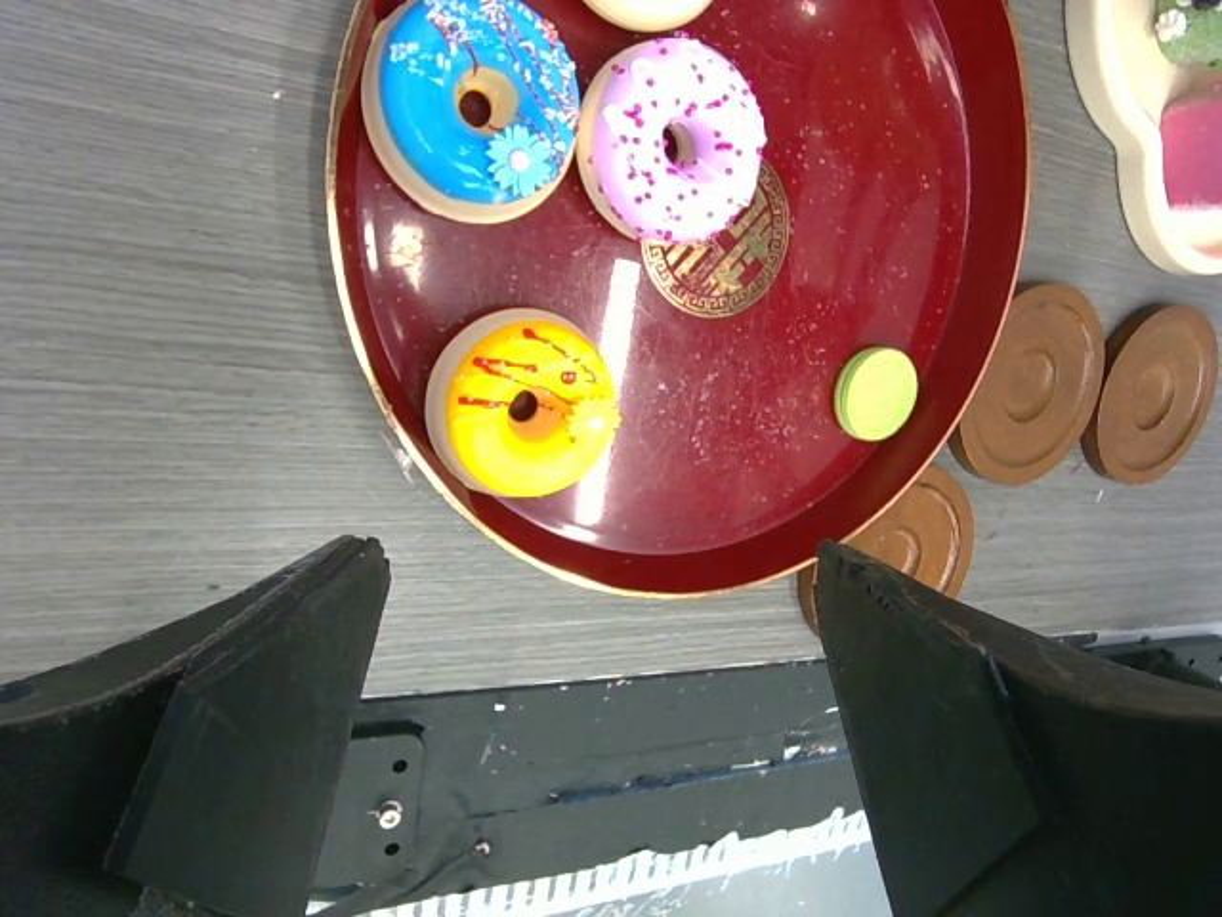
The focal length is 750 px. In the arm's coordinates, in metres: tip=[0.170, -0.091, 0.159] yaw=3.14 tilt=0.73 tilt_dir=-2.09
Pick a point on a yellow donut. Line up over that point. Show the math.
Yellow donut: at (516, 449)
Spot straight below the gripper: (458, 433)
Offset right in the image: about 0.020 m
Offset up in the image: about -0.007 m
Image right, in the arm's axes = (cos(yaw), sin(yaw)) = (cos(3.14), sin(3.14)) = (-1.000, 0.002)
Image up, in the arm's axes = (-sin(yaw), cos(yaw)) = (-0.002, -1.000)
Move = offset right * image right + offset up * image up = 0.020 * (-1.000, 0.002) + (-0.007) * (-0.002, -1.000) = (-0.020, 0.007) m
Goal = tip + move = (0.170, -0.091) + (-0.020, 0.007) = (0.150, -0.084) m
Length of the move = sqrt((-0.020)^2 + 0.007^2) = 0.021 m
Lined up before the move (within 0.02 m)? 0.021 >= 0.02, so no
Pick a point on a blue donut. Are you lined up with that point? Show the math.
Blue donut: at (447, 39)
Spot straight below the gripper: (458, 433)
Offset right in the image: about 0.002 m
Offset up in the image: about 0.119 m
Image right, in the arm's axes = (cos(yaw), sin(yaw)) = (cos(3.14), sin(3.14)) = (-1.000, 0.002)
Image up, in the arm's axes = (-sin(yaw), cos(yaw)) = (-0.002, -1.000)
Move = offset right * image right + offset up * image up = 0.002 * (-1.000, 0.002) + 0.119 * (-0.002, -1.000) = (-0.002, -0.119) m
Goal = tip + move = (0.170, -0.091) + (-0.002, -0.119) = (0.168, -0.210) m
Length of the move = sqrt((-0.002)^2 + (-0.119)^2) = 0.119 m
Lined up (within 0.02 m)? 0.119 >= 0.02, so no
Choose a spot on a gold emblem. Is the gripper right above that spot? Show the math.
Gold emblem: at (715, 277)
Spot straight below the gripper: (458, 433)
Offset right in the image: about 0.115 m
Offset up in the image: about 0.050 m
Image right, in the arm's axes = (cos(yaw), sin(yaw)) = (cos(3.14), sin(3.14)) = (-1.000, 0.002)
Image up, in the arm's axes = (-sin(yaw), cos(yaw)) = (-0.002, -1.000)
Move = offset right * image right + offset up * image up = 0.115 * (-1.000, 0.002) + 0.050 * (-0.002, -1.000) = (-0.115, -0.050) m
Goal = tip + move = (0.170, -0.091) + (-0.115, -0.050) = (0.055, -0.141) m
Length of the move = sqrt((-0.115)^2 + (-0.050)^2) = 0.125 m
Lined up (within 0.02 m)? 0.125 >= 0.02, so no
